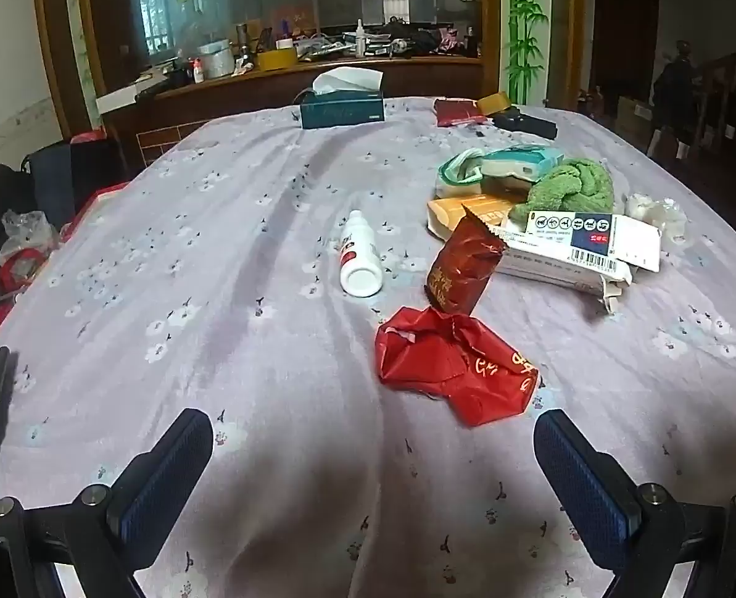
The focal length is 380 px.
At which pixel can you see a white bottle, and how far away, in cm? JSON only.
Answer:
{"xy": [359, 255], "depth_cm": 26.4}

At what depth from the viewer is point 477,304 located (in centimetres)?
25.9

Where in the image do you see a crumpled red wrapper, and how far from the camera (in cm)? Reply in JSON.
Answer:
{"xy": [453, 363], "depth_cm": 19.3}

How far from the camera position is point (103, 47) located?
0.838m

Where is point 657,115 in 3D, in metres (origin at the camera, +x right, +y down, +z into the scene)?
(2.398, -1.534, 2.185)

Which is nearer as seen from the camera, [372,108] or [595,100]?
[372,108]

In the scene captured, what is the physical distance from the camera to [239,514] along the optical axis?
0.504ft

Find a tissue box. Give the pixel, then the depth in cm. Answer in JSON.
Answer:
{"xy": [341, 103], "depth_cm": 59.4}

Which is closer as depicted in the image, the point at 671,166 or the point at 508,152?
the point at 508,152

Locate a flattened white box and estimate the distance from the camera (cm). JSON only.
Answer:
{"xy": [579, 249], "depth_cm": 22.3}

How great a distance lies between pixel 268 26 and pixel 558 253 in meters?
1.122

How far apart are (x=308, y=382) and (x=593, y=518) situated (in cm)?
17.6

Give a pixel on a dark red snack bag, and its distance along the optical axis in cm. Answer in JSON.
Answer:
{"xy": [463, 267], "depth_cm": 22.4}

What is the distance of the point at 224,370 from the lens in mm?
225

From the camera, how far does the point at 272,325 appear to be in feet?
0.838

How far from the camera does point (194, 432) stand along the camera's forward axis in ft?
0.304

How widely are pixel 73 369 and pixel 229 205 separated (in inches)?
9.96

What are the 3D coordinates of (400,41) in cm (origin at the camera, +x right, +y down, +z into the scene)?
(8.0, -66.1, 81.2)

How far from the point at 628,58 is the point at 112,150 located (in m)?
5.137

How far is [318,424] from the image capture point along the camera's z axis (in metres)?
0.194

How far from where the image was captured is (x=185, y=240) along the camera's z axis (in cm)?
35.9

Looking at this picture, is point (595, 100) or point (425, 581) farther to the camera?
point (595, 100)
